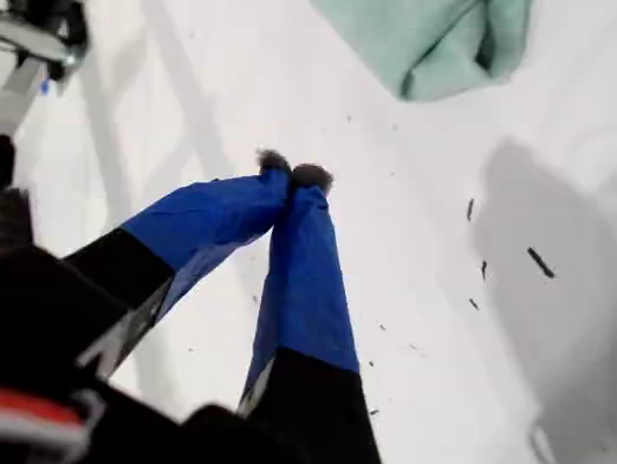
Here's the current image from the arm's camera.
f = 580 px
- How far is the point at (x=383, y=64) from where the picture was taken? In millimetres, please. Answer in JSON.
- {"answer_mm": 309}
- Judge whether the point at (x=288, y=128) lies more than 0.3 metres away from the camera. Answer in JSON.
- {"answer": true}
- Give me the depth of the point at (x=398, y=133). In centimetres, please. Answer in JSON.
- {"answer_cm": 31.5}
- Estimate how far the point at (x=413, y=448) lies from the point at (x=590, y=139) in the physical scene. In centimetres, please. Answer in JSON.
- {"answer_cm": 16.5}
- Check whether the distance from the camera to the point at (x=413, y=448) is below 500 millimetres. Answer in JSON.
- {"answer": true}
